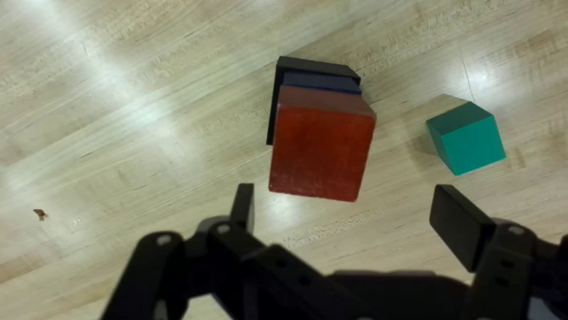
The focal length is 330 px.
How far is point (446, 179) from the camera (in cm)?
35.4
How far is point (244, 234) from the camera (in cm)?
11.0
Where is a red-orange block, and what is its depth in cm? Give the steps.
Location: (324, 128)
Endpoints: (273, 137), (368, 149)
Size in pixels = √((368 − 273)² + (149 − 137)²) = 96 px
Physical size ≈ 4.8 cm
Distance = focal length × physical size / size in pixels = 330 × 4.8 / 96 = 16.5 cm
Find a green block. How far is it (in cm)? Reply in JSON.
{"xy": [464, 131], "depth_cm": 28.4}
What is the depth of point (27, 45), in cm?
32.0
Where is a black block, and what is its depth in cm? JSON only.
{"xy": [290, 65], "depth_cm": 26.2}
